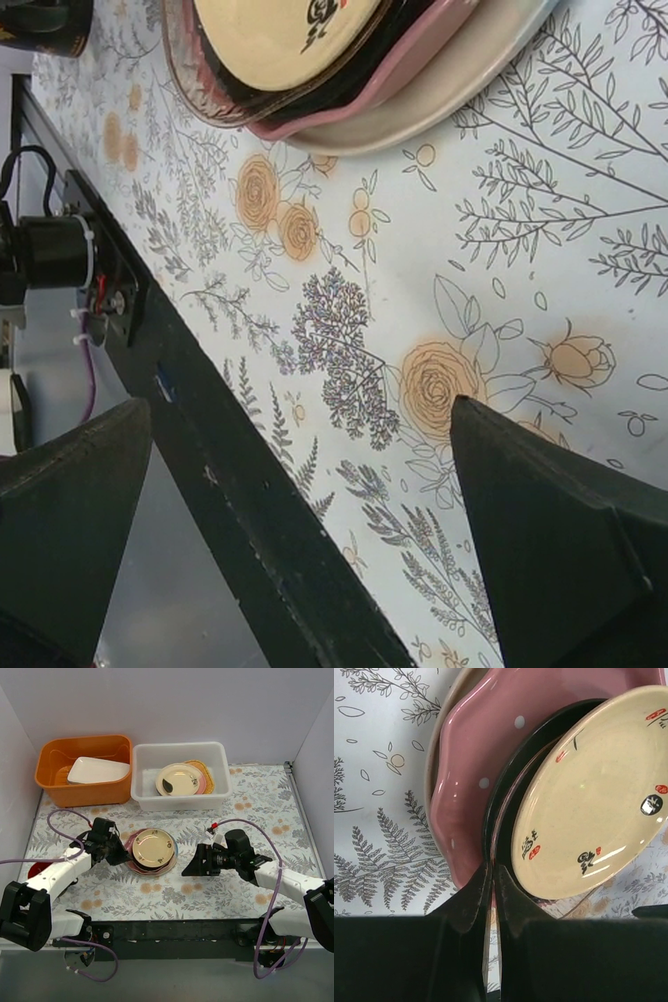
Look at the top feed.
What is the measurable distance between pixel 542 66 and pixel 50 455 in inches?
6.68

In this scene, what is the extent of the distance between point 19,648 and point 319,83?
17.2 centimetres

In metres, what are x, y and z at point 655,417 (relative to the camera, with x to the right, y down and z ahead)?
(0.089, 0.023, 0.155)

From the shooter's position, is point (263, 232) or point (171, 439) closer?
point (263, 232)

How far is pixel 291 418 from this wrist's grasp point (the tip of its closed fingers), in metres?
0.14

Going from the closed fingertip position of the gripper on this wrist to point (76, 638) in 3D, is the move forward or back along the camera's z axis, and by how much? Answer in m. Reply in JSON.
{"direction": "back", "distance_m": 0.051}

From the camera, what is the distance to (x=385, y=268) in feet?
0.74

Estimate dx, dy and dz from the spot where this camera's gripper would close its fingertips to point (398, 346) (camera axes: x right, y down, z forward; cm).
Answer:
(3.5, -1.6, 7.6)

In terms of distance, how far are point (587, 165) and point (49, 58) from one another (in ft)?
1.86

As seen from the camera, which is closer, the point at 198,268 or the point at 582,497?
the point at 582,497

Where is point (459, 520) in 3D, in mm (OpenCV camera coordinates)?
(47, 72, 211)

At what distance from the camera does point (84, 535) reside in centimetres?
10.2

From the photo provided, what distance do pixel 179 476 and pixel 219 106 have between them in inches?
10.91

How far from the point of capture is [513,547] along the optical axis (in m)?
0.11

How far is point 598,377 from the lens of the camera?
16.6 cm

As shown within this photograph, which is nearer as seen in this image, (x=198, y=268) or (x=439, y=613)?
(x=439, y=613)

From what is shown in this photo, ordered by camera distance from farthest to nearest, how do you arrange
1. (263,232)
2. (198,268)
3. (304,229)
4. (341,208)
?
(198,268)
(263,232)
(304,229)
(341,208)

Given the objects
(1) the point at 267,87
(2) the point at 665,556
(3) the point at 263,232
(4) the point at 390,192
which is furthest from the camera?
(3) the point at 263,232

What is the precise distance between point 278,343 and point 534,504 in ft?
0.67

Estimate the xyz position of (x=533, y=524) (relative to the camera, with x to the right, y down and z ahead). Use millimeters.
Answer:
(35, 33, 97)

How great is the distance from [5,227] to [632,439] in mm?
438

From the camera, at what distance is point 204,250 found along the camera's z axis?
1.103 feet

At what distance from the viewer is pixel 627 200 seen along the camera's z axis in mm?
155

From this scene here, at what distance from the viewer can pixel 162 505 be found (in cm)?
43.8

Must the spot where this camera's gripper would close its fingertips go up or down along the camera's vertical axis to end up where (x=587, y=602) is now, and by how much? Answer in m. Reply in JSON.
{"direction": "down", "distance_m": 0.018}

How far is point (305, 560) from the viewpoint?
11.45 inches

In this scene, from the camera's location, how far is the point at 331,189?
24.4 centimetres
